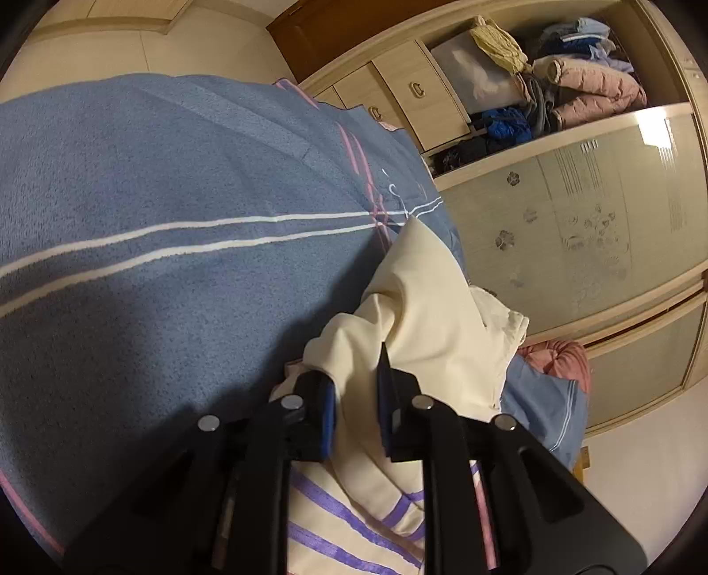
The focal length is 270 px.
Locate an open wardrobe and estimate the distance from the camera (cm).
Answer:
(508, 89), 68.7 cm

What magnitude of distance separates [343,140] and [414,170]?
361 millimetres

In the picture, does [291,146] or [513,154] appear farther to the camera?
[513,154]

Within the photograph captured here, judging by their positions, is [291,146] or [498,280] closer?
[291,146]

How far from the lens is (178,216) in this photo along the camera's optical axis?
99 millimetres

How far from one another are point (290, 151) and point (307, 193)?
0.124 ft

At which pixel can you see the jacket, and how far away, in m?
[424, 301], 0.155 m

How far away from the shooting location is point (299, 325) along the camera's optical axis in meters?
0.140

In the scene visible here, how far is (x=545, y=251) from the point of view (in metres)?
0.854

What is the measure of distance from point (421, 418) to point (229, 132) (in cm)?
18.0

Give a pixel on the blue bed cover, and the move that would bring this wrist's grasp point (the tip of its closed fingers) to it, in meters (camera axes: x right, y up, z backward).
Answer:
[155, 176], offset (-0.091, 0.083, 0.038)

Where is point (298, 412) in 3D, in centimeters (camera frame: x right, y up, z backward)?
(-1.7, -3.8, -7.2)

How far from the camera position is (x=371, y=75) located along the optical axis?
0.826 metres

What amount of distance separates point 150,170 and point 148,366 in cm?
8.6

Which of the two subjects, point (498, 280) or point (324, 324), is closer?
point (324, 324)

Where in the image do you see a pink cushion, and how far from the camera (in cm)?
(557,358), 84.7 cm

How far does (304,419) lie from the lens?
7.3 centimetres

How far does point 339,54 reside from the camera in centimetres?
112.9

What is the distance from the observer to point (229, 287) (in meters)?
0.110

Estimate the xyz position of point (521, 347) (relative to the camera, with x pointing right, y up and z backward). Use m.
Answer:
(0.746, -0.294, -1.039)

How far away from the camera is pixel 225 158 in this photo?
131 mm
